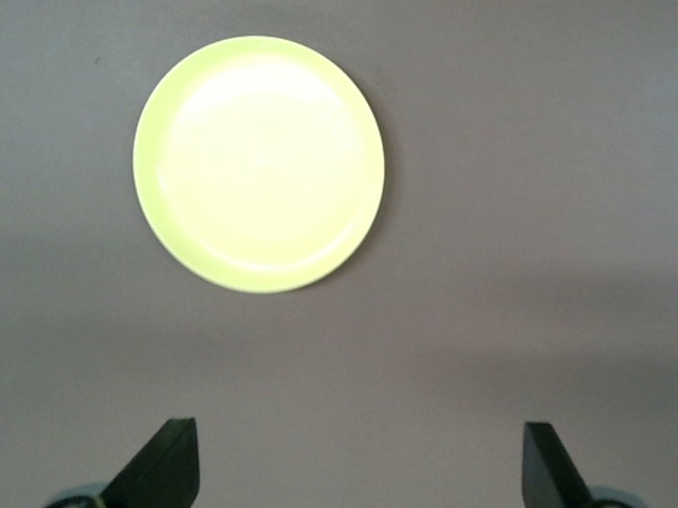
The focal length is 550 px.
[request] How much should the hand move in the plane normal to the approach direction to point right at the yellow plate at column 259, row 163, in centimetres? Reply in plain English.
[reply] In the tool frame, pointing the fingers straight at the yellow plate at column 259, row 163 calls for a shift of 9.4 centimetres to the left and 8.4 centimetres up.
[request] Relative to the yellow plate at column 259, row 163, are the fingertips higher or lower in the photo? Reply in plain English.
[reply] The fingertips are lower in the photo.
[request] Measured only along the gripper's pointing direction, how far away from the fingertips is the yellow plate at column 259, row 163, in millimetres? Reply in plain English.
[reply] The yellow plate at column 259, row 163 lies ahead of the gripper tips, along the gripper axis, by 260 millimetres.
